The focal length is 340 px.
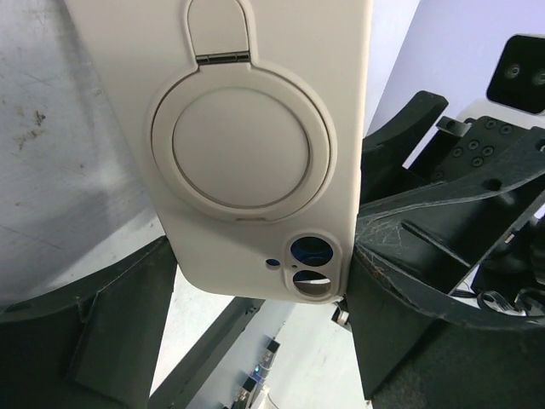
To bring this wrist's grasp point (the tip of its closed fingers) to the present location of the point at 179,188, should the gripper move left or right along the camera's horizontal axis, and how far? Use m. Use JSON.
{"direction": "left", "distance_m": 0.026}

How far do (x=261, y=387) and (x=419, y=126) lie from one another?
96.4 centimetres

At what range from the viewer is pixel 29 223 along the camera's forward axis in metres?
0.109

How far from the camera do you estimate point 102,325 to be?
84 millimetres

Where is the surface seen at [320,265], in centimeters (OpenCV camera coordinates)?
(1.9, 2.2, 12.8)

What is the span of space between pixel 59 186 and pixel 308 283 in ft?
0.327

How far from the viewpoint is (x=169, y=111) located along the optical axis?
0.098 m

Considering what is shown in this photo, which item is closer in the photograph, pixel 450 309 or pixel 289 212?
pixel 450 309

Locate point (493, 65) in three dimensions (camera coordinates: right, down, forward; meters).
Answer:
(0.389, -0.250, 0.577)

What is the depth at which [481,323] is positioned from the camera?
0.206ft

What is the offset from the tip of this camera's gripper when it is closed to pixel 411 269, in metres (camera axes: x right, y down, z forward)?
(0.078, 0.015, 0.024)

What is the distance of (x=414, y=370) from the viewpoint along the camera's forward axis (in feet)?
0.242

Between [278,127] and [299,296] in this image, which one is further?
[299,296]

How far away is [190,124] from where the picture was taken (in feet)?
0.328

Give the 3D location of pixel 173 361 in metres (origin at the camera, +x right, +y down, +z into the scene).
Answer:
(-0.086, 0.135, 0.293)

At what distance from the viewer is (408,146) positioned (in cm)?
21.8

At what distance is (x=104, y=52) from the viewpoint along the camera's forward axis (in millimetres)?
89

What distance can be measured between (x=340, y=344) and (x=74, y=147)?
2739 mm

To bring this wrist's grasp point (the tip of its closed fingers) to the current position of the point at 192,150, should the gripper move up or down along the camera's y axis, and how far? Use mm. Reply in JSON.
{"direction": "up", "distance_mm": 35}

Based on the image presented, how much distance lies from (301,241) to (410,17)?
0.572m

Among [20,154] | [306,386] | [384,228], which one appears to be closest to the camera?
[20,154]

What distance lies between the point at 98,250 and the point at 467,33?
2.224 feet

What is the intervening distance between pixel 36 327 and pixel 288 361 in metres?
2.579

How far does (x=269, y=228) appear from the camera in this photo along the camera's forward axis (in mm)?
122

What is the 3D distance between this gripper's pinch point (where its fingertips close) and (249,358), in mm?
606

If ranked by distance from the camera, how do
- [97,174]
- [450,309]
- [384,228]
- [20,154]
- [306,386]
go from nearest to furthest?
[450,309]
[20,154]
[97,174]
[384,228]
[306,386]

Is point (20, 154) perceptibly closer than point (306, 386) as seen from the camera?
Yes
